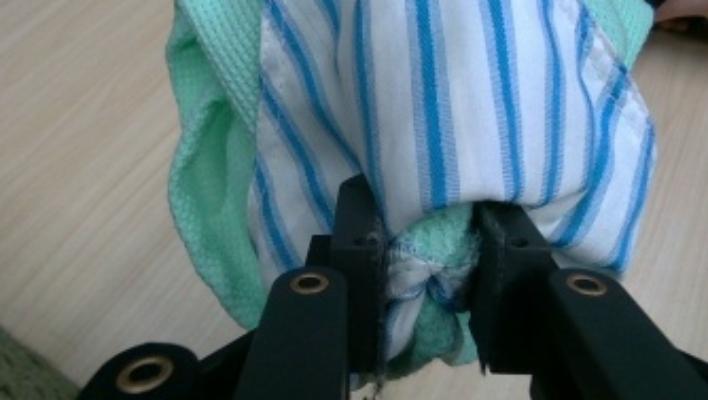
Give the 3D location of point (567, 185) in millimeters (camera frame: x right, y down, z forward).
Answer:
(41, -3, 87)

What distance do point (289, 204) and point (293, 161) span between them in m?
0.010

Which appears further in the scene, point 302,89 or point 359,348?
point 302,89

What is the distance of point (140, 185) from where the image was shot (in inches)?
11.70

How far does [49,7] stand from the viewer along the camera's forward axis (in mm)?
360

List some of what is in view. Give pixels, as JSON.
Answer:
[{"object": "mint green cloth", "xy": [208, 128]}]

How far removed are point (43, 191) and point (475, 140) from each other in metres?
0.301

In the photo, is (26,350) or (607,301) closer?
(607,301)

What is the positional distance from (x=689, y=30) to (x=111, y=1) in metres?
0.486

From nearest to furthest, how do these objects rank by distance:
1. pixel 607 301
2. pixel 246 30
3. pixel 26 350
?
pixel 607 301 < pixel 246 30 < pixel 26 350

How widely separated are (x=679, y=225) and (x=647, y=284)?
0.054m

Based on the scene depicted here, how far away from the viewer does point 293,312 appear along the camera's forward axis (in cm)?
6.5

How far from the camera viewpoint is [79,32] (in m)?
0.350

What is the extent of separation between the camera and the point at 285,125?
0.346ft

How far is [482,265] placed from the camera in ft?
0.276

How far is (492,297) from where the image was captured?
3.06 inches

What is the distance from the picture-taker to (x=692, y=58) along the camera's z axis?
36.5cm

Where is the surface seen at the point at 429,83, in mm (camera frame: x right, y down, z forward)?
(14, -21, 82)
